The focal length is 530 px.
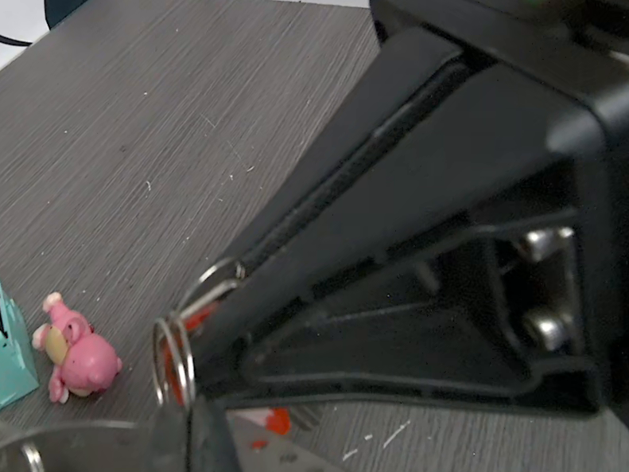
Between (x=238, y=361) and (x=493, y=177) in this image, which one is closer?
(x=493, y=177)

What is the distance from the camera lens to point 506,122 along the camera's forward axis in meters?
0.089

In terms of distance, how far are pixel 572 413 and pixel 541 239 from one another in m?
0.042

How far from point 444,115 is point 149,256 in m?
0.335

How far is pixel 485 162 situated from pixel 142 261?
343 millimetres

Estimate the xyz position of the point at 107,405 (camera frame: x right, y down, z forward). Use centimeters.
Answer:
(-12.6, 9.6, 32.4)

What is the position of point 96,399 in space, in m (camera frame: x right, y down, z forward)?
(-0.134, 0.094, 0.325)

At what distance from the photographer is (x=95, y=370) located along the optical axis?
30.9 cm

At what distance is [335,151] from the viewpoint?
0.107 m

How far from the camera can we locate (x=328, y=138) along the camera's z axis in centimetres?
11.0

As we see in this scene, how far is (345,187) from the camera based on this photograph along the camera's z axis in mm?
106

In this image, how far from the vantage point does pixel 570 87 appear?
8.6 centimetres

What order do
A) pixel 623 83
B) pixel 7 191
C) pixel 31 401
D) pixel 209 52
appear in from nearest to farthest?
pixel 623 83
pixel 31 401
pixel 7 191
pixel 209 52

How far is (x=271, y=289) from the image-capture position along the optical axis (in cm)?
10.1

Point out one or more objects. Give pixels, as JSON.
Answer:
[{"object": "red tag", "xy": [274, 422]}]

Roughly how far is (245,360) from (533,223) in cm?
5.4

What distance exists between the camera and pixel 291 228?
10.7cm

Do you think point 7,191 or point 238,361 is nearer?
point 238,361
